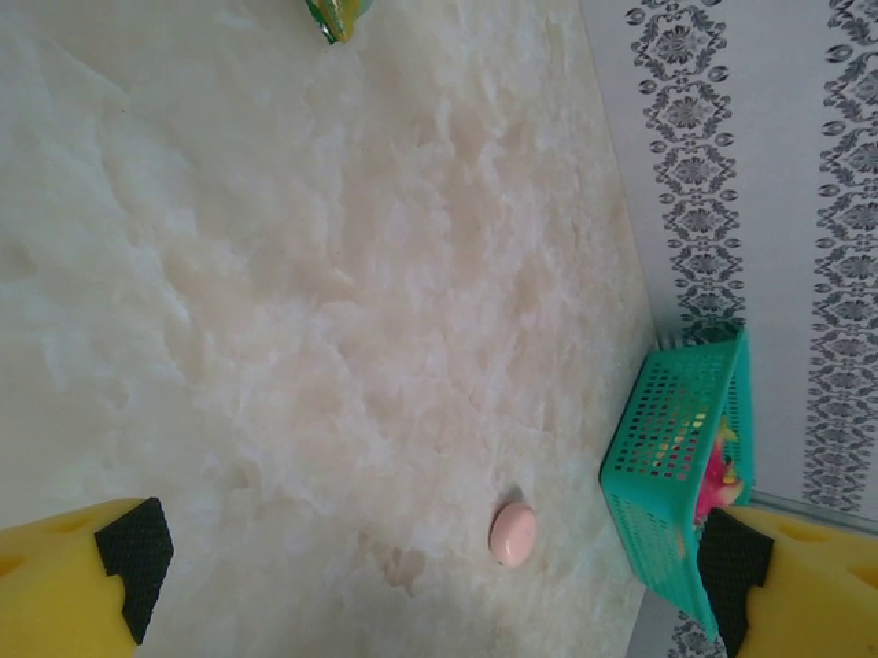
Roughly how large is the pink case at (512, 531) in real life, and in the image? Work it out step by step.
Physical size ≈ 4.8 cm
Edges: (510, 566), (515, 504)
Size in pixels = √((515 - 510)² + (566 - 504)²) = 62 px
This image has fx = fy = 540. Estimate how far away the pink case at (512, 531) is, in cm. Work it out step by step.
Depth = focal length · physical size / size in pixels = 540 · 4.8 / 62 = 41.8 cm
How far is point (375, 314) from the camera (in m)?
0.29
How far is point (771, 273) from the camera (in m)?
0.55
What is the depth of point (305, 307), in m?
0.26
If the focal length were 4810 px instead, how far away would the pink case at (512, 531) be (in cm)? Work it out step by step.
Depth = focal length · physical size / size in pixels = 4810 · 4.8 / 62 = 372.4 cm
